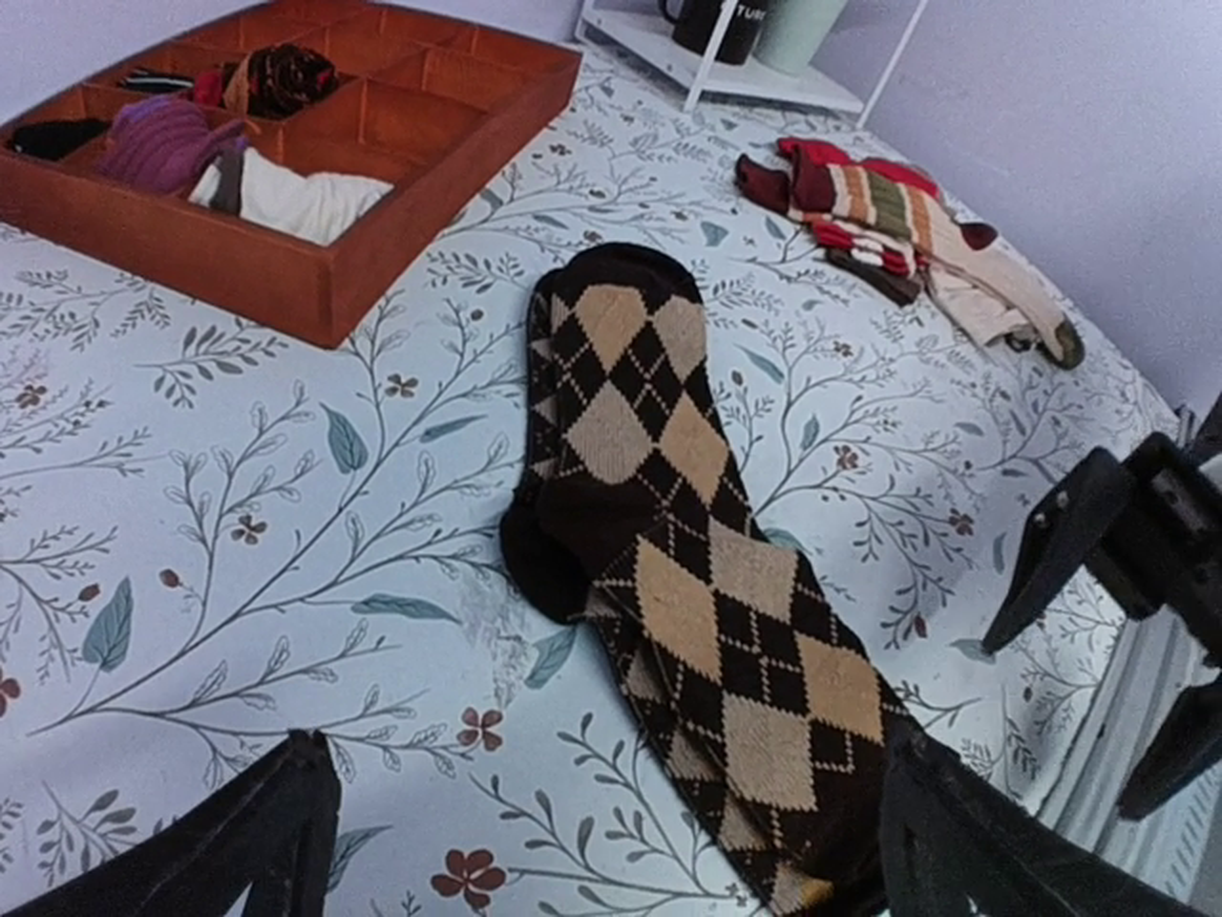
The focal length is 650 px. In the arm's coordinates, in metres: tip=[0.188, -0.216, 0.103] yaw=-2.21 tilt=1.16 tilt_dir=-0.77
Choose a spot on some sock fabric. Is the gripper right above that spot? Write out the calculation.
Sock fabric: pixel (774, 688)
Going straight down, the gripper lands at: (510, 833)
Offset right in the image ≈ 0.085 m
Offset up in the image ≈ 0.050 m
Image right, in the arm's axes = (cos(yaw), sin(yaw)) = (cos(-2.21), sin(-2.21)) = (-0.597, -0.803)
Image up, in the arm's axes = (-sin(yaw), cos(yaw)) = (0.803, -0.597)
Move = offset right × image right + offset up × image up = 0.085 × (-0.597, -0.803) + 0.050 × (0.803, -0.597) = (-0.011, -0.098) m
Goal = tip + move = (0.188, -0.216) + (-0.011, -0.098) = (0.177, -0.314) m
Length of the move = √((-0.011)² + (-0.098)²) = 0.099 m
Lined up (within 0.02 m)? 0.099 ≥ 0.02, so no
